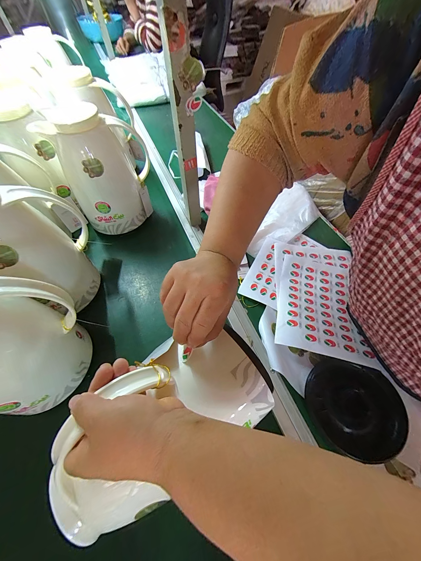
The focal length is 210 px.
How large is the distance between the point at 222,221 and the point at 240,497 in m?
0.246

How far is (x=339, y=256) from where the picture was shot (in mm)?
518

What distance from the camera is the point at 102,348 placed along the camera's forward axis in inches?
18.06

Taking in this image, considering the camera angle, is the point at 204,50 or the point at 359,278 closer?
the point at 359,278

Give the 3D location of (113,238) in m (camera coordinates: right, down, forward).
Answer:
(-0.252, -0.109, 0.554)

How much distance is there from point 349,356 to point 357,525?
295mm

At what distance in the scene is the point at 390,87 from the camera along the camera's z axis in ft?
0.605

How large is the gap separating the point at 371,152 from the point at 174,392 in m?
0.327

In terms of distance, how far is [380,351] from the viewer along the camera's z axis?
0.343m

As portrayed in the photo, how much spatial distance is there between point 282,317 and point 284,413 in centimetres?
16.1

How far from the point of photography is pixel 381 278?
25.9 centimetres

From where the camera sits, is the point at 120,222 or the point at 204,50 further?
the point at 204,50

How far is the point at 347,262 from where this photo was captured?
0.507m

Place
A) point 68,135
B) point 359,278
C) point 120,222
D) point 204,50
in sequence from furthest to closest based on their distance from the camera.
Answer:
point 204,50, point 120,222, point 68,135, point 359,278

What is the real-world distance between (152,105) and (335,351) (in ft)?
4.210

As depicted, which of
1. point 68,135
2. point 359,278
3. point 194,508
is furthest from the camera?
point 68,135

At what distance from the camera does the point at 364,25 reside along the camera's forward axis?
0.606ft

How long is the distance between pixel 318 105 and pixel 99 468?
381mm

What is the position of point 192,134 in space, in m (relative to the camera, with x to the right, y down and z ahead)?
(-0.033, -0.271, 0.398)

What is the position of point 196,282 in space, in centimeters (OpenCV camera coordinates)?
(-1.4, 0.2, 21.6)

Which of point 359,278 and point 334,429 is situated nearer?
point 359,278

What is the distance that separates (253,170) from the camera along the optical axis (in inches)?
10.73

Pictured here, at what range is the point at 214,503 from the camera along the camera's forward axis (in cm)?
12.8
